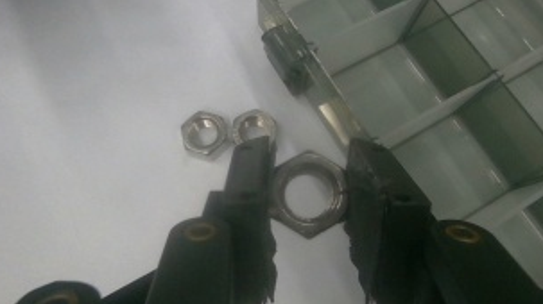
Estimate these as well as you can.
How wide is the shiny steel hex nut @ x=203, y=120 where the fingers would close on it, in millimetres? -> 21 millimetres
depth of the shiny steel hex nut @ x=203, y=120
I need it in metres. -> 0.187 metres
